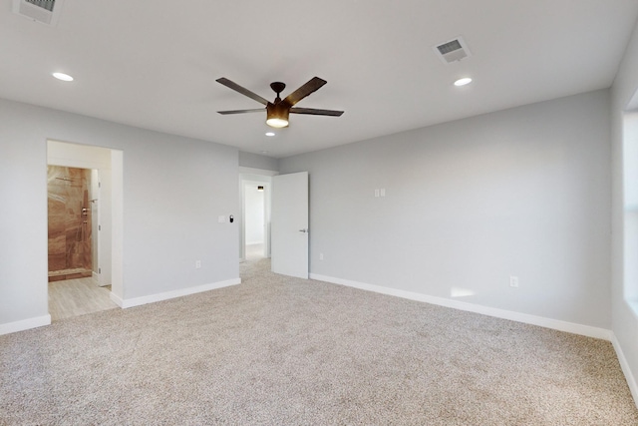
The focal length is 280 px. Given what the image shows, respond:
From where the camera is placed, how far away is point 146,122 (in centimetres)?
365

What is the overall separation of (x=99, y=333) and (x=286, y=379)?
86.9 inches

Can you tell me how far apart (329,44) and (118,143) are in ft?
10.6

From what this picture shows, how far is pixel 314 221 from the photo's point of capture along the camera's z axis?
5363 millimetres

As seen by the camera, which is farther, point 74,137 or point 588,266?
point 74,137

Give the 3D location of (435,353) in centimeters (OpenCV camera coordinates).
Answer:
(104, 126, 249)

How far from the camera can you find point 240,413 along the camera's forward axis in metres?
1.76

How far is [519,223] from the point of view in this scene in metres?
3.17

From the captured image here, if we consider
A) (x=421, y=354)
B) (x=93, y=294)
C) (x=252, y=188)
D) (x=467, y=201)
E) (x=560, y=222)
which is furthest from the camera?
(x=252, y=188)

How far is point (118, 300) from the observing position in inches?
151

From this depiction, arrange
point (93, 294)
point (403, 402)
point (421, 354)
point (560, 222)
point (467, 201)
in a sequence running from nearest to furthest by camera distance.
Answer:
point (403, 402), point (421, 354), point (560, 222), point (467, 201), point (93, 294)

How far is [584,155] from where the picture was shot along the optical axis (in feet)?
9.29

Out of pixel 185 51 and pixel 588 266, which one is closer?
pixel 185 51

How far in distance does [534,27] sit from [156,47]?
8.56 feet

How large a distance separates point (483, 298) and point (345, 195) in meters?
2.54

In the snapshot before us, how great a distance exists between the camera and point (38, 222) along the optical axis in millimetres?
3125

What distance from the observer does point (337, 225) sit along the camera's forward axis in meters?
5.00

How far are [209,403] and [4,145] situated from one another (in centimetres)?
343

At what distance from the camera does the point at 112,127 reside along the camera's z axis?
143 inches

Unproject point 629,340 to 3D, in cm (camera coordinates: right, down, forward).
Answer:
(229, 94, 204)

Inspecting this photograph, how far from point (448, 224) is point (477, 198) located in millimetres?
491

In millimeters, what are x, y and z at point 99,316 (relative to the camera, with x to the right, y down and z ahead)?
(-2672, 1260, 3375)

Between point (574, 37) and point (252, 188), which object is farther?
point (252, 188)
